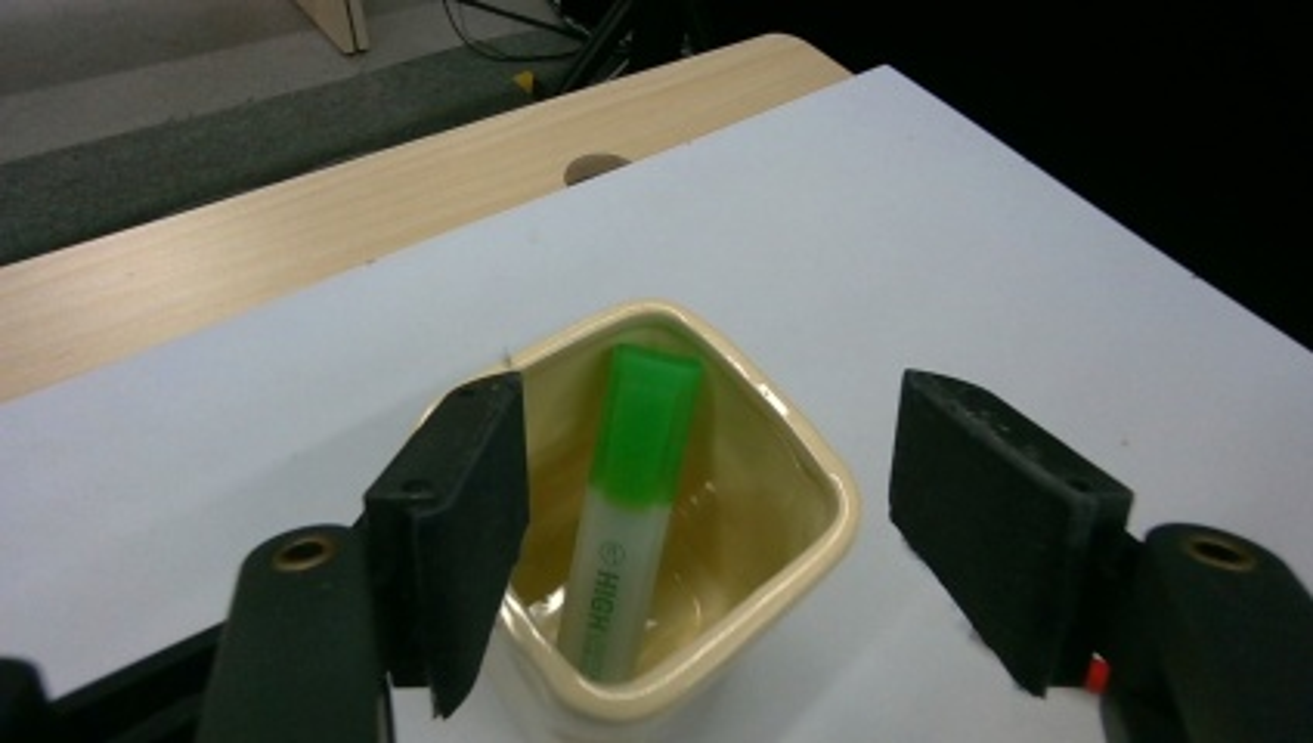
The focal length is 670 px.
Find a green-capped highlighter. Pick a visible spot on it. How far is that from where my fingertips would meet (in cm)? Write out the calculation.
Where the fingertips would meet: pixel (713, 416), depth ≈ 11.4 cm
Green-capped highlighter: pixel (654, 382), depth ≈ 17.2 cm
Ahead = object depth - fingertip depth = 17.2 - 11.4 = 5.8 cm
Right of the fingertips ≈ -1.0 cm
Down from the fingertips ≈ -0.5 cm
Straight-line distance = sqrt(ahead^2 + right^2 + down^2) = sqrt(5.8^2 + (-1.0)^2 + (-0.5)^2) = 5.9 cm
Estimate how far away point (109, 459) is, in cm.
24.4
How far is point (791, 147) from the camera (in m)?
0.421
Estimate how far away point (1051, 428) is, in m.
0.319
